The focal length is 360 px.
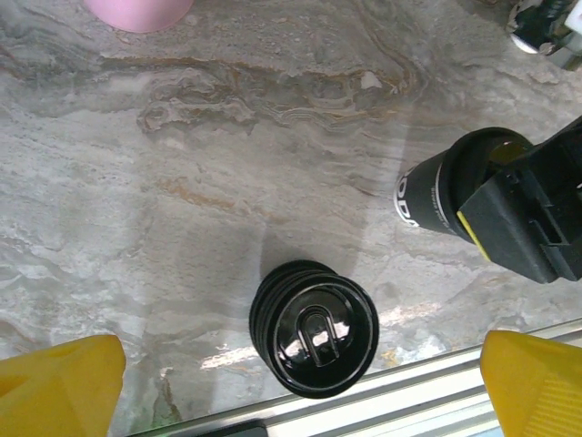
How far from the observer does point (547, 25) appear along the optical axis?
349mm

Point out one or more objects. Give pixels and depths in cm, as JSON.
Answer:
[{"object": "cup", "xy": [436, 196], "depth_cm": 26.7}]

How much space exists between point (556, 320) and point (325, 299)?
0.305 m

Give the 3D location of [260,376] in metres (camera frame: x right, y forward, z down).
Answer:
(-0.033, 0.339, 0.150)

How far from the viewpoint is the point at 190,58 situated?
0.326 m

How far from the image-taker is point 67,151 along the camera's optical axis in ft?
1.008

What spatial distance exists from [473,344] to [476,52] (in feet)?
1.034

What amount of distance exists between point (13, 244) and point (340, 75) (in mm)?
333

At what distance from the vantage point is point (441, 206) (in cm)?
26.4

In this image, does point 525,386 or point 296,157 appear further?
point 296,157

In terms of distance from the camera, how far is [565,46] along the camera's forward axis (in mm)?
343

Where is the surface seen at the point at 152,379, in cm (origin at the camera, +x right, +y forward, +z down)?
(-13.0, 32.1, 14.5)

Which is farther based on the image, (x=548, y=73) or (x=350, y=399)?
(x=548, y=73)

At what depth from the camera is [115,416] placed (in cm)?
31.5

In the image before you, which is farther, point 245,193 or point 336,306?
point 245,193

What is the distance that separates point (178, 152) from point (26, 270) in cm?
16.3

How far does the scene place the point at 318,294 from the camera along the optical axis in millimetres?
276

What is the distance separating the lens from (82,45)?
0.309 metres
